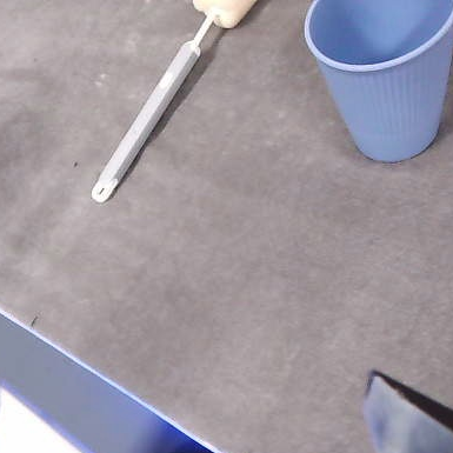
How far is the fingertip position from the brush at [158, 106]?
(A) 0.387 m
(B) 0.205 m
A

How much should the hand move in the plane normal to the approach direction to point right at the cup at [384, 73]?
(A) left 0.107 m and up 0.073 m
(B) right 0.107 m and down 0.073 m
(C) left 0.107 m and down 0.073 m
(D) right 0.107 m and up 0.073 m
D

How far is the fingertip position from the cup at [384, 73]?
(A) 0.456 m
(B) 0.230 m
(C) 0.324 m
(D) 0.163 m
B

